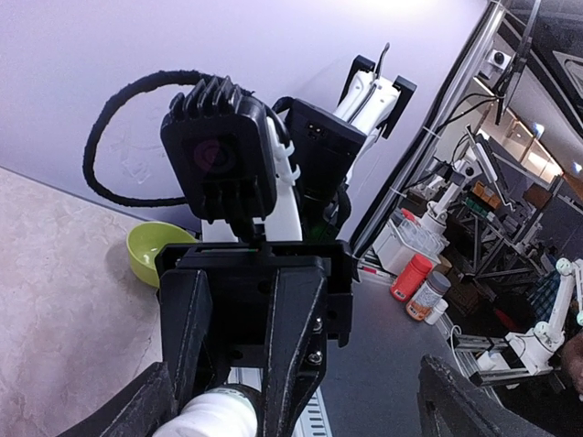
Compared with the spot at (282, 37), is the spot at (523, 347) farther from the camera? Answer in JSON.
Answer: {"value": true}
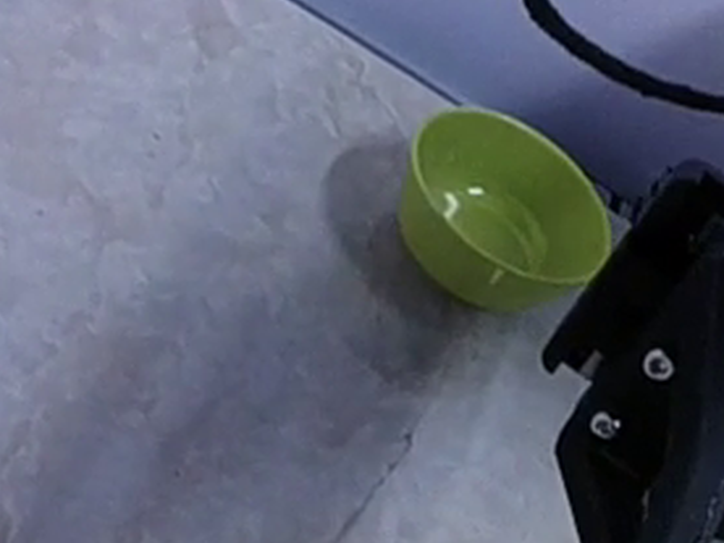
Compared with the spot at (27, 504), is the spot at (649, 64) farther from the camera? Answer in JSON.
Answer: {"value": true}
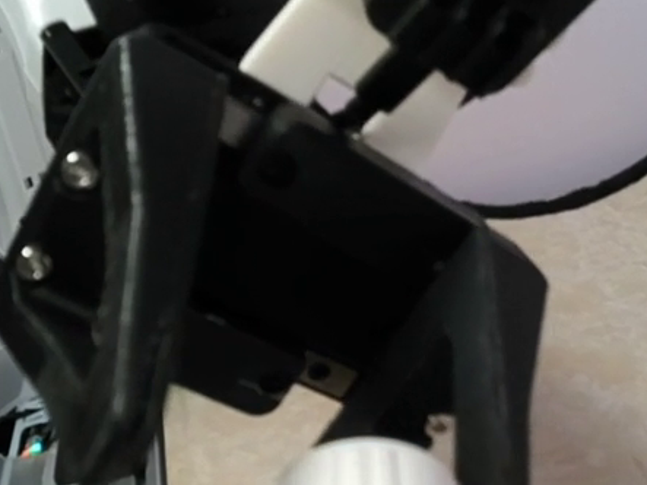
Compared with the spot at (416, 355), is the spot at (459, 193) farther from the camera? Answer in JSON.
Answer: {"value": true}
